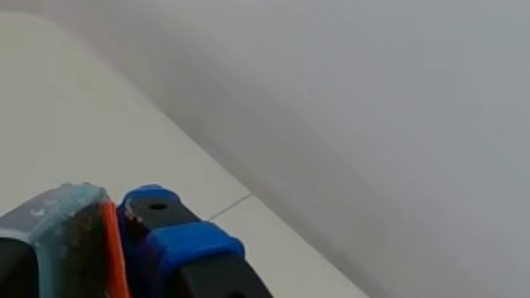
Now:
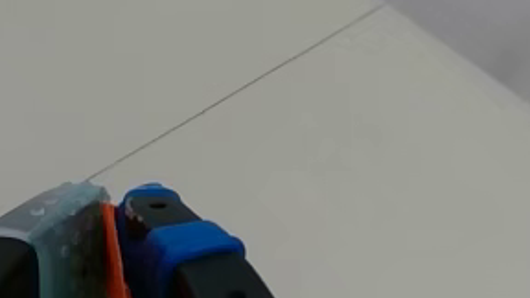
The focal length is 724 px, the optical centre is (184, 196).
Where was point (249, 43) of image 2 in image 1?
hidden
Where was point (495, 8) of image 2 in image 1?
[351, 189]
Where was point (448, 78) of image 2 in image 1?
[297, 263]
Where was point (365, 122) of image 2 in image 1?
out of view
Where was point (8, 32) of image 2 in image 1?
out of view
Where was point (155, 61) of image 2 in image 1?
hidden
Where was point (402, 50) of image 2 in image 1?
[262, 237]
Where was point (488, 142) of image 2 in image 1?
out of view
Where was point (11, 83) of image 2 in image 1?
out of view
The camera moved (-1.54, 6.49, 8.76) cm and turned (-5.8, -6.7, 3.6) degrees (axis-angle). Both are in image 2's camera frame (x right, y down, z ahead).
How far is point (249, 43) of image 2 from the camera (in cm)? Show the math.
In image 1: hidden, so can't triangulate
Depth ≈ 43.8 cm
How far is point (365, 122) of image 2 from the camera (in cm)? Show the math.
In image 1: out of view, so can't triangulate
Depth ≈ 41.7 cm
